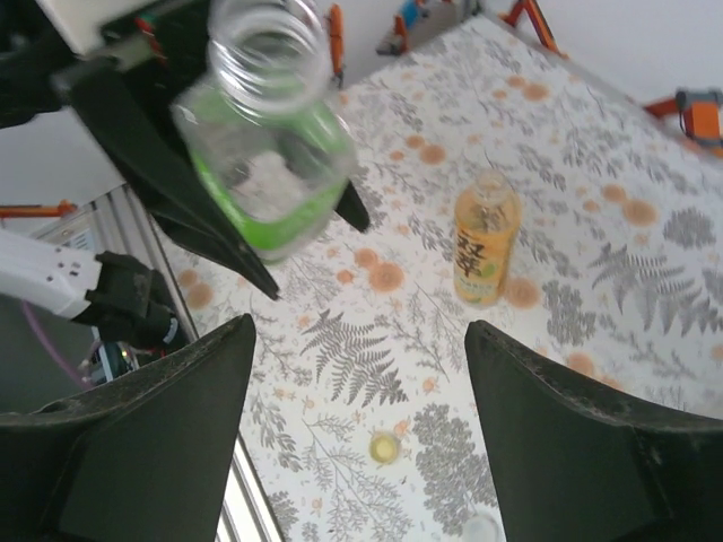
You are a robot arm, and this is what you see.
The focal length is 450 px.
- Say whether the pale yellow cap seen at <383, 447> is less than 100 centimetres from the pincer tips. Reply YES or NO.
- YES
- Determine the left-right offset of the yellow label seen at <484, 243> from the fingertips. Answer in centimeters.
- right 11.4 centimetres
- What forward advance puts the fingertips level with the yellow label seen at <484, 243>? Answer in centimeters.
- 20.9 centimetres
